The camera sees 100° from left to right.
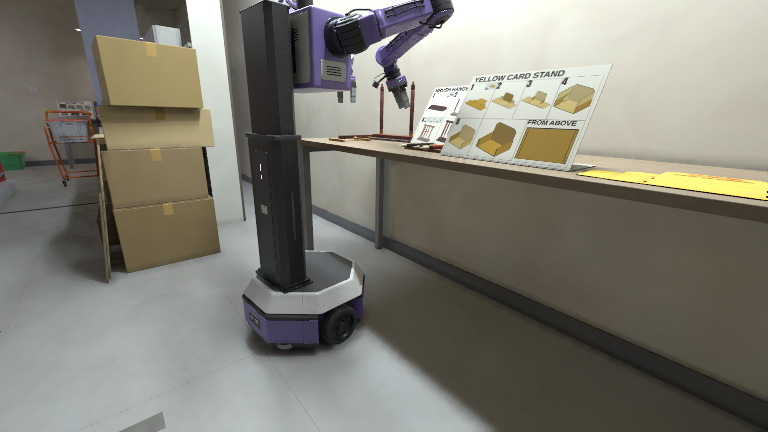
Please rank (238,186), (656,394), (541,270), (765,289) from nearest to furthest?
(765,289) → (656,394) → (541,270) → (238,186)

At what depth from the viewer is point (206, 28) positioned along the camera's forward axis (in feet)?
7.644

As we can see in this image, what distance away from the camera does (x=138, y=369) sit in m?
1.180

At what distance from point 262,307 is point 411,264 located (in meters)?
1.056

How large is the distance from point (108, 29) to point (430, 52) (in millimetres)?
4610

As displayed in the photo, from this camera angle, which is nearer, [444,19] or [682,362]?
[444,19]

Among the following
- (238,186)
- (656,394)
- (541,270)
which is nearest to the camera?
(656,394)

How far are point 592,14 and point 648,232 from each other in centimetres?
80.7

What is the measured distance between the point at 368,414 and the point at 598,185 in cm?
92.2

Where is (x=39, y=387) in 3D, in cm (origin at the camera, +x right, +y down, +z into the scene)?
(-116.9, 58.2, 109.4)

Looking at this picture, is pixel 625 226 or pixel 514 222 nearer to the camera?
pixel 625 226

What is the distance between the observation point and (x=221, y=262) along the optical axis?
2.042 m

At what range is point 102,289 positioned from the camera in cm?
170.2

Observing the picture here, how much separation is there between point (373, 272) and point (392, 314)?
1.459ft

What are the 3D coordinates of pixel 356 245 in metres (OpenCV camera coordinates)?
(-0.201, 0.216, 2.360)

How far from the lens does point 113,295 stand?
1649 mm

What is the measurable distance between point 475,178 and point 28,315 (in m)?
2.200

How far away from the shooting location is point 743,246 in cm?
97.5

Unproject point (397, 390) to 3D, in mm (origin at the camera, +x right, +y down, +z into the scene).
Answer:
(47, 603, 1115)

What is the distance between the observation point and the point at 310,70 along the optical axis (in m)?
1.072

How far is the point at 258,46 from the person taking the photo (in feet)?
3.458

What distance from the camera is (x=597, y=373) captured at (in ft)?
3.971

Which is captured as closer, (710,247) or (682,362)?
(710,247)
